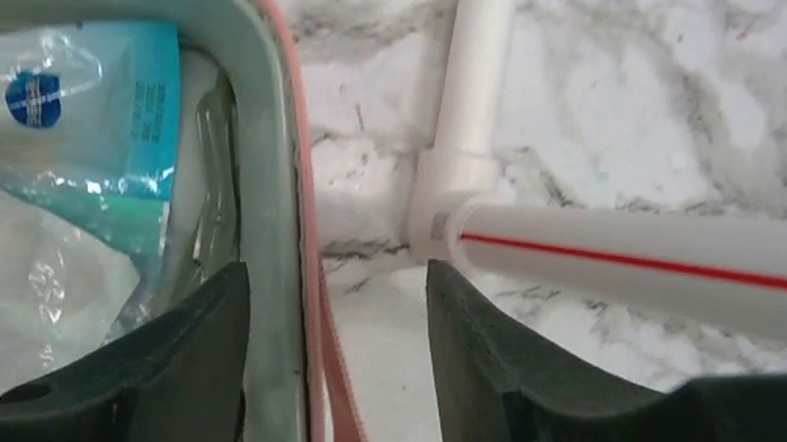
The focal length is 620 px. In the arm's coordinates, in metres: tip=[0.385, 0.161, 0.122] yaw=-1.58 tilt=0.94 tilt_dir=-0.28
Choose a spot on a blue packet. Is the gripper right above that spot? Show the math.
Blue packet: at (93, 112)
Spot straight below the gripper: (320, 269)
Gap right in the image ~ -0.059 m
Gap up in the image ~ 0.047 m
Image right, in the arm's axes = (cos(yaw), sin(yaw)) = (cos(-1.58), sin(-1.58)) = (-0.009, -1.000)
Image up, in the arm's axes = (-sin(yaw), cos(yaw)) = (1.000, -0.009)
Move = gap right * image right + gap up * image up = -0.059 * (-0.009, -1.000) + 0.047 * (1.000, -0.009) = (0.048, 0.059) m
Target = tip + move = (0.385, 0.161) + (0.048, 0.059) = (0.433, 0.220) m
Length of the move = sqrt(0.048**2 + 0.059**2) = 0.076 m
Lined up (within 0.02 m)? 0.076 >= 0.02, so no
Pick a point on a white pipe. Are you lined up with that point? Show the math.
White pipe: at (485, 19)
Spot straight below the gripper: (320, 269)
Gap right in the image ~ 0.087 m
Gap up in the image ~ 0.092 m
Image right, in the arm's axes = (cos(yaw), sin(yaw)) = (cos(-1.58), sin(-1.58)) = (-0.009, -1.000)
Image up, in the arm's axes = (-sin(yaw), cos(yaw)) = (1.000, -0.009)
Move = gap right * image right + gap up * image up = 0.087 * (-0.009, -1.000) + 0.092 * (1.000, -0.009) = (0.091, -0.088) m
Target = tip + move = (0.385, 0.161) + (0.091, -0.088) = (0.476, 0.073) m
Length of the move = sqrt(0.091**2 + (-0.088)**2) = 0.127 m
Lined up (within 0.02 m)? 0.127 >= 0.02, so no
